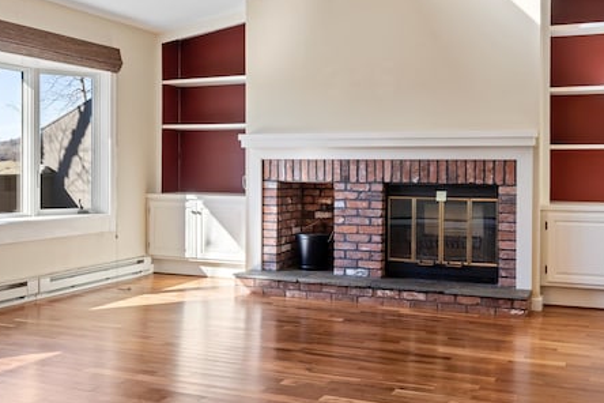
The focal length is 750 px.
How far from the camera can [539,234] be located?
5.58 metres

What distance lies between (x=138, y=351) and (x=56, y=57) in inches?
110

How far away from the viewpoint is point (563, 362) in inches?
160

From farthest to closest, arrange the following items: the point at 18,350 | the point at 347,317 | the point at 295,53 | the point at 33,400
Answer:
the point at 295,53
the point at 347,317
the point at 18,350
the point at 33,400

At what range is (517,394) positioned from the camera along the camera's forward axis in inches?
137

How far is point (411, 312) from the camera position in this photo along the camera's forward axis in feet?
17.7

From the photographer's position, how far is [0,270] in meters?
5.47

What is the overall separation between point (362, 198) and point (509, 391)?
8.92 ft

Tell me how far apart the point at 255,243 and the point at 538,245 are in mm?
2292

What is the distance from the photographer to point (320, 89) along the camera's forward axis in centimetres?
615

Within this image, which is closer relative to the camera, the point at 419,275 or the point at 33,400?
the point at 33,400

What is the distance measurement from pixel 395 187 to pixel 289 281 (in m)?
1.14

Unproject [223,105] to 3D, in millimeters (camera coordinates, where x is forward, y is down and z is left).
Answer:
(7269, -937, 765)

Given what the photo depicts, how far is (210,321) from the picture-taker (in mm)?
4990

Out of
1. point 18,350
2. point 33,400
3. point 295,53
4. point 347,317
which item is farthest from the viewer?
point 295,53

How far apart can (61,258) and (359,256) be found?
2.44m

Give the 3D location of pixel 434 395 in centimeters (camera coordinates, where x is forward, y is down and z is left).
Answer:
(343, 89, -61)

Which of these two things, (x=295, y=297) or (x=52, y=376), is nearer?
(x=52, y=376)

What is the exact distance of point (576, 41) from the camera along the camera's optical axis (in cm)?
598

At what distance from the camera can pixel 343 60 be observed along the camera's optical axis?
6.06 meters

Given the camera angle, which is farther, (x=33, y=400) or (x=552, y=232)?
(x=552, y=232)

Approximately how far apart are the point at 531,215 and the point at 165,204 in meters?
3.32

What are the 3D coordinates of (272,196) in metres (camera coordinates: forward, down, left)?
(6.31, -0.04, 0.25)
